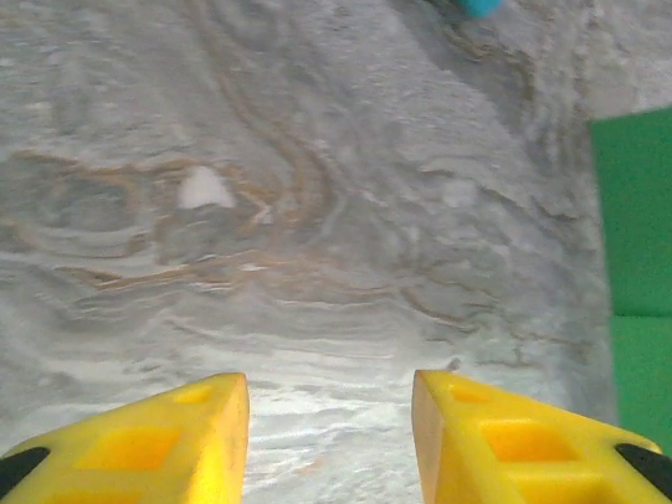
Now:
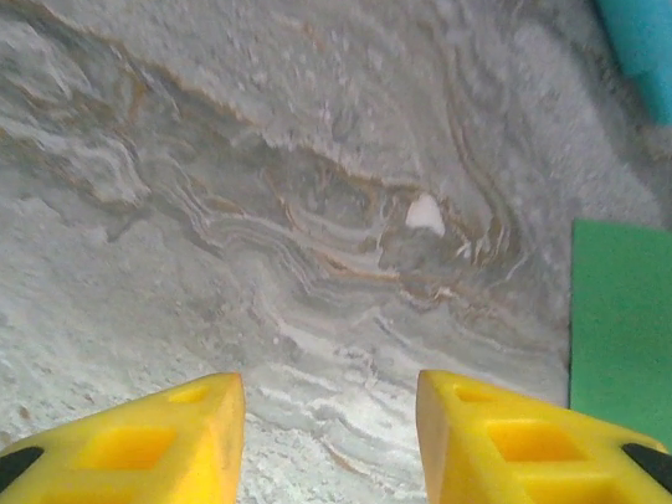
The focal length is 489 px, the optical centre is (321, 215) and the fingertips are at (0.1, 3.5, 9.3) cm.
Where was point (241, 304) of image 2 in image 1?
out of view
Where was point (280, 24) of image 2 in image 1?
out of view
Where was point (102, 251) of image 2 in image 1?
out of view
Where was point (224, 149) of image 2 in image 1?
out of view
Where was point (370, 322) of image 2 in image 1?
[162, 326]
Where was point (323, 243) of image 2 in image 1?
[78, 257]
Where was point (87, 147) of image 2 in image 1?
out of view
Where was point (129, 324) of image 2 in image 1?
out of view
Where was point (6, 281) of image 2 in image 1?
out of view
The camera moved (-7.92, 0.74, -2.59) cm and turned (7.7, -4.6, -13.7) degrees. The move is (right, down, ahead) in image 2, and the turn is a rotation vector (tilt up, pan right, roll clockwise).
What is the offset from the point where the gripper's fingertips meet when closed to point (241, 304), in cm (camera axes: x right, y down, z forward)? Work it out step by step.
Same point in image 1: out of view, so can't triangulate
Depth by eye ≈ 19.1 cm
Right of the camera = (x - centre x) * depth / focal length = (241 - 321) * 19.1 / 489 = -3.1 cm
Down from the camera = (y - centre y) * depth / focal length = (304 - 215) * 19.1 / 489 = 3.5 cm
From the fingertips = (right, down, depth) - fingertips = (-3.1, 3.5, 19.1) - (0.1, 3.5, 9.3) = (-3.2, 0.0, 9.8) cm
Between the fingers? no
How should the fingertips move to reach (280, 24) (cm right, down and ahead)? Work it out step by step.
Same point in image 1: out of view, so can't triangulate
Depth by eye ≈ 20.8 cm
Right of the camera = (x - centre x) * depth / focal length = (280 - 321) * 20.8 / 489 = -1.7 cm
Down from the camera = (y - centre y) * depth / focal length = (24 - 215) * 20.8 / 489 = -8.1 cm
From the fingertips = (right, down, depth) - fingertips = (-1.7, -8.1, 20.8) - (0.1, 3.5, 9.3) = (-1.8, -11.6, 11.5) cm
Between the fingers? no
